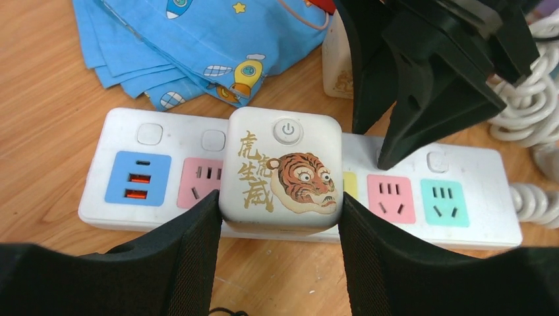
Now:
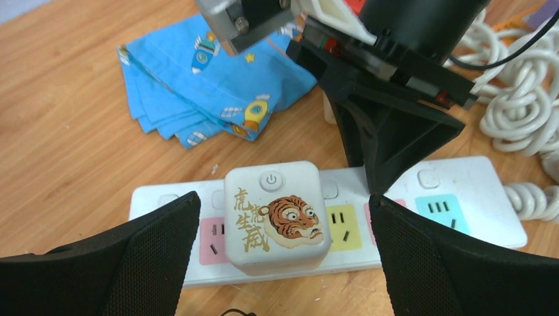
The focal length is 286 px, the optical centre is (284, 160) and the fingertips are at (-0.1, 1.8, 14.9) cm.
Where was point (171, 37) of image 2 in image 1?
out of view
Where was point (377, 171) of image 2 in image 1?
[396, 144]
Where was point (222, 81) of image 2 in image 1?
[205, 32]
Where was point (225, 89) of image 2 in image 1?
[209, 43]
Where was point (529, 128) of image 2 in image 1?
[533, 119]
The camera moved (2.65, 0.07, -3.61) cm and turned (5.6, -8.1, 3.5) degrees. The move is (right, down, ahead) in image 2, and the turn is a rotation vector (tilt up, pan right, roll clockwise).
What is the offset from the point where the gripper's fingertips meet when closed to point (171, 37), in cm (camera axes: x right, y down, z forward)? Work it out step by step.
Same point in image 1: out of view, so can't triangulate
Depth by eye ~ 30.9 cm
Right of the camera ~ -12.4 cm
Down from the camera ~ -13.5 cm
From the fingertips = (right, down, depth) - fingertips = (-12.4, -13.5, 30.9) - (-0.1, 1.8, 14.9) = (-12.3, -15.3, 16.0) cm
Is that point where the fingertips would close? no
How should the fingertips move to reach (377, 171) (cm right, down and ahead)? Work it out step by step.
Same point in image 1: (396, 144)
Lens distortion: small
Without the rotation = (396, 144) rotated by (-5.6, 8.1, -3.5) degrees = (445, 163)
Parallax in x = 445 - 377 = 68 px
Pixels from centre = 445 - 284 = 161 px
Depth = (focal length * move right - pixels from centre * move ahead) / parallax = (286 * 2.65 - 161 * (-3.61)) / 68 = (757.9 - (-581.21)) / 68 = 1339.11 / 68 = 19.7 cm
Right of the camera = (x - centre x) * depth / focal length = (377 - 284) * 19.7 / 286 = 6.4 cm
Down from the camera = (y - centre y) * depth / focal length = (171 - 160) * 19.7 / 286 = 0.8 cm
From the fingertips = (right, down, depth) - fingertips = (6.4, 0.8, 19.7) - (-0.1, 1.8, 14.9) = (6.5, -1.0, 4.8) cm
Is that point where the fingertips would close? no
